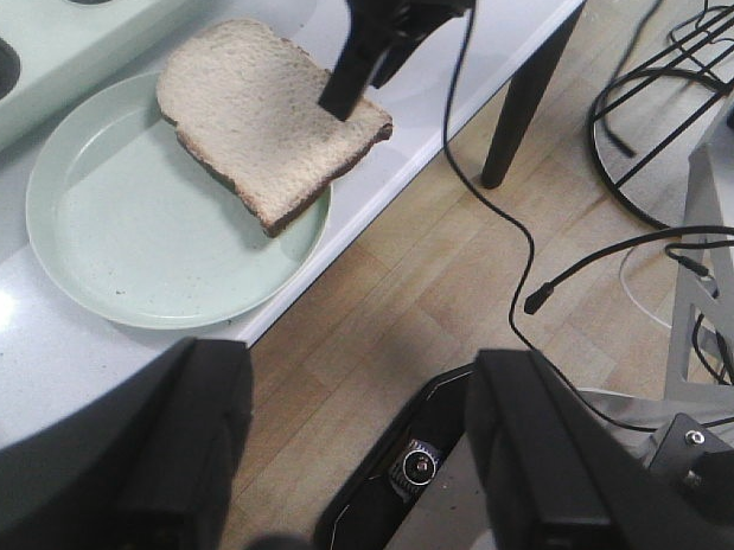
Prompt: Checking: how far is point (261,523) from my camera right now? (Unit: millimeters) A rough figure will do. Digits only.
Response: 1015

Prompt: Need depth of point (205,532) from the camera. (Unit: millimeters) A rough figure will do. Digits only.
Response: 84

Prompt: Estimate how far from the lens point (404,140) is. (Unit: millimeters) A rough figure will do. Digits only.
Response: 414

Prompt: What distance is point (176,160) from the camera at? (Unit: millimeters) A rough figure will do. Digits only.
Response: 390

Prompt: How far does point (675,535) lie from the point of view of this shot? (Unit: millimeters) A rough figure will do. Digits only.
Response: 70

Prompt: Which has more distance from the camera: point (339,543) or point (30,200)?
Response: point (339,543)

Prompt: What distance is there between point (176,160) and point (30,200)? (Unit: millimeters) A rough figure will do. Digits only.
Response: 90

